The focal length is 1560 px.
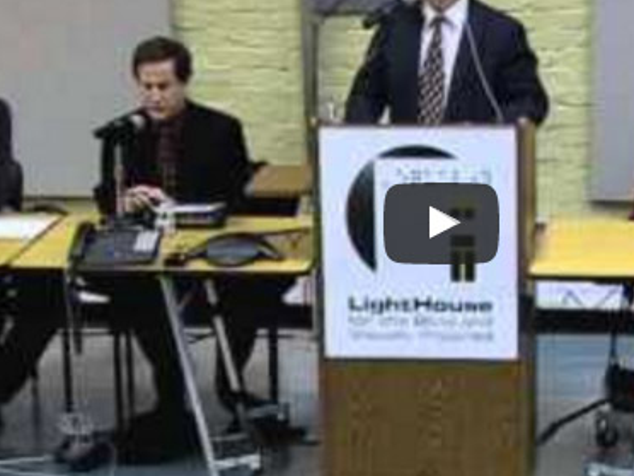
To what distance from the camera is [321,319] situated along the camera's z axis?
158 inches

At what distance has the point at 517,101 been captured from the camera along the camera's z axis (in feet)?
14.1

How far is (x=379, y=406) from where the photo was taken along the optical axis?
403 centimetres

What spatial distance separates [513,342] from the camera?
3894 millimetres

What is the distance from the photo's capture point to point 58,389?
203 inches

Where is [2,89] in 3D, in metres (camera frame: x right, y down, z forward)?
(-1.11, -0.53, 5.66)

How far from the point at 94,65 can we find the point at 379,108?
4.82 ft

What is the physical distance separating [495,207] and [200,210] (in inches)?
36.4

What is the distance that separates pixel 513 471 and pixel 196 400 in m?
0.84

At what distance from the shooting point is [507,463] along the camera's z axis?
157 inches

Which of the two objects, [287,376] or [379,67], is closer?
[379,67]

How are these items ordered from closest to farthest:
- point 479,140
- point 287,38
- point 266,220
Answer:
point 479,140, point 266,220, point 287,38

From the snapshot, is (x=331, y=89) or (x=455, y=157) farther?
(x=331, y=89)

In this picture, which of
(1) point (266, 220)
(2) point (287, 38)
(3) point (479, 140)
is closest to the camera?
(3) point (479, 140)

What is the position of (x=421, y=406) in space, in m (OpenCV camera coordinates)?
(0.27, 0.43, 4.00)

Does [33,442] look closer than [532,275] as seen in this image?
No

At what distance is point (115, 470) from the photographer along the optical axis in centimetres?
436

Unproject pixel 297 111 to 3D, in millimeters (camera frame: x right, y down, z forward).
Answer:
(-68, -444, 5517)

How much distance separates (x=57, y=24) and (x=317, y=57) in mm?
927

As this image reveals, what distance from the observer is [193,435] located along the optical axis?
4.53 m

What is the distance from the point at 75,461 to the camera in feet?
14.3

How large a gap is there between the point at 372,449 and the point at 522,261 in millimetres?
653

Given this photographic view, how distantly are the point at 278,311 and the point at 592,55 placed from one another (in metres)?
1.47
